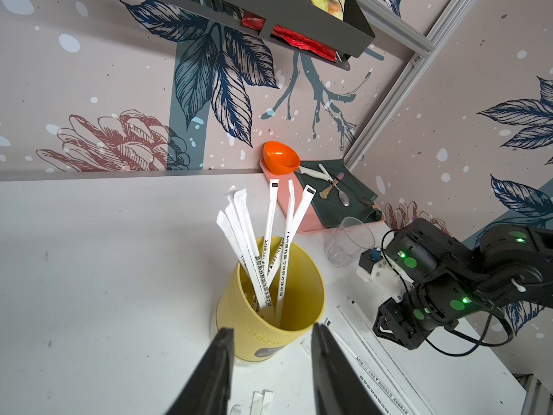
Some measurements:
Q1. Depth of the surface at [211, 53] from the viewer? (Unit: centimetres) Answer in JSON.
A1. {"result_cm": 45.1}

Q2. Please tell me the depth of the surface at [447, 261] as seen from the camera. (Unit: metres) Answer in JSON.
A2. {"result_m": 0.303}

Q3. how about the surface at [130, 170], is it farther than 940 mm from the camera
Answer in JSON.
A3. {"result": false}

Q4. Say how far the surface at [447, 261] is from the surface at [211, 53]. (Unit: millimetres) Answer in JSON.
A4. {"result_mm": 514}

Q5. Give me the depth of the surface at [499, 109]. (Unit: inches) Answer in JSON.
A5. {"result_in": 22.7}

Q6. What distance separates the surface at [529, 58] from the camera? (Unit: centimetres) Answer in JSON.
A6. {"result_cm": 52.7}

